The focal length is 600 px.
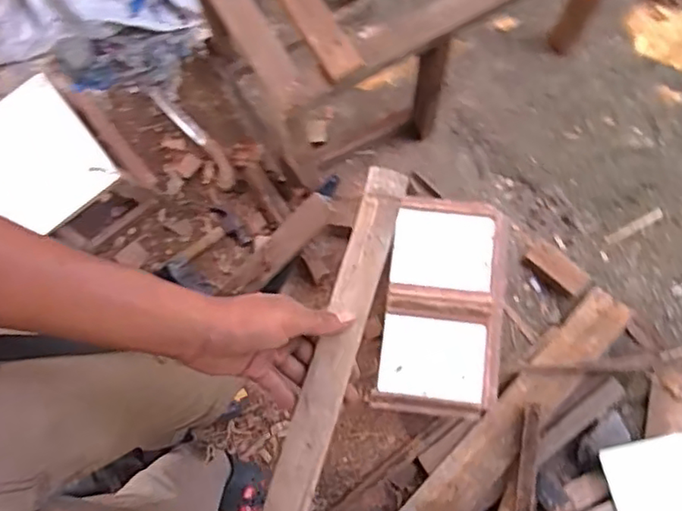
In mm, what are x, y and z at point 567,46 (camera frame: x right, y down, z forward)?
(573, -528, 1493)

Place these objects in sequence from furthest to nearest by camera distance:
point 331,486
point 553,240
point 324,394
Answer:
point 553,240 → point 331,486 → point 324,394

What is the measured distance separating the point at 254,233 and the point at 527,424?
0.714m

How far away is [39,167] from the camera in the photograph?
4.105ft

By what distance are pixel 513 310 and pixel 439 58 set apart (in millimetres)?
558

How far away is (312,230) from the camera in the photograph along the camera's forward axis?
4.360 ft

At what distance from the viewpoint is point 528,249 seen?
54.27 inches

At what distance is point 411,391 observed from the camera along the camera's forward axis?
3.269 feet

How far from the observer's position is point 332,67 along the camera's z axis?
100.5 centimetres

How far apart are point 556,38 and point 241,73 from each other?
793 millimetres

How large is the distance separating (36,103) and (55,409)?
94.0cm

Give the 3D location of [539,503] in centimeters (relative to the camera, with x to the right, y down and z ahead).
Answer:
(39.3, 49.2, 117.5)

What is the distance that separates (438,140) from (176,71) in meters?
0.670

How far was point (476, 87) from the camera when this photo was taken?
1488 millimetres

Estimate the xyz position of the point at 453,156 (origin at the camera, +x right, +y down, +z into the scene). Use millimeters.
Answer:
(273, -240, 1445)

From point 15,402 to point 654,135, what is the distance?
1.445 metres

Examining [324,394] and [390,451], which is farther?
[390,451]

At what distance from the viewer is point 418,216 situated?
108.0 centimetres

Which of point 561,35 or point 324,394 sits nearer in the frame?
point 324,394

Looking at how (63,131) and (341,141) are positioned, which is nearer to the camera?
(63,131)

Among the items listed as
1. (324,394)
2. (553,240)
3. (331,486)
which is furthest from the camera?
(553,240)

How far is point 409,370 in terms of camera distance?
39.94 inches

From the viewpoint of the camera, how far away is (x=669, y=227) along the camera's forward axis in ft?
4.520
